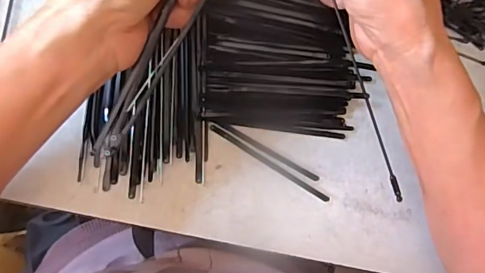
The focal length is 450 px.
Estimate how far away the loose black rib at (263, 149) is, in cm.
32.3
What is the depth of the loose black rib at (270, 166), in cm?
32.3
